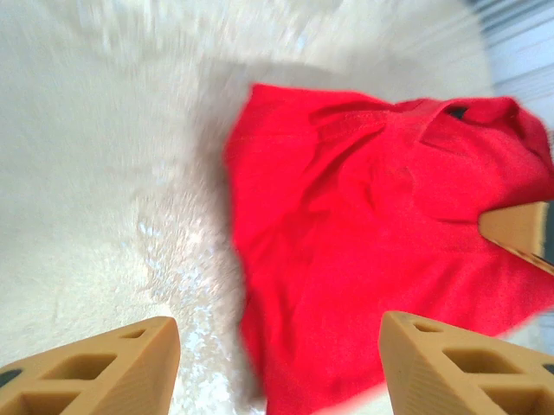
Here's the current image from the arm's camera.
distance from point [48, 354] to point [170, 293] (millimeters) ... 89
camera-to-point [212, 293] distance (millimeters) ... 173
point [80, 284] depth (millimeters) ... 135
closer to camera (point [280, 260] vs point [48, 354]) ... point [48, 354]
